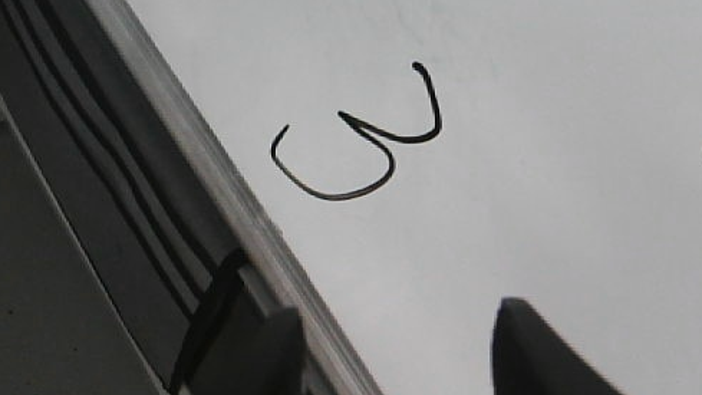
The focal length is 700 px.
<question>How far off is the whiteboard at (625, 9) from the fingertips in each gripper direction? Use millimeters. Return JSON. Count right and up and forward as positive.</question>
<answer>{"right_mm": 85, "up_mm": 31, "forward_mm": 172}</answer>
